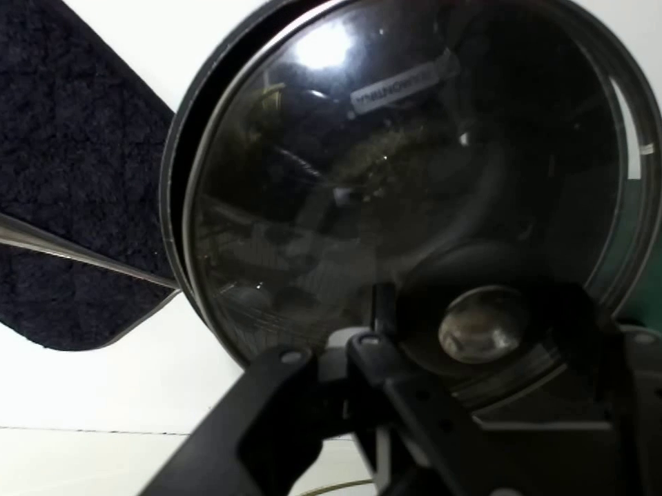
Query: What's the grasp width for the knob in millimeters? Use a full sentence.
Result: The knob is approximately 31 millimetres in width.
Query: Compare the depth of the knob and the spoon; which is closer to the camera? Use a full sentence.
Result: Of the knob and the spoon, the lower depth value goes to the knob.
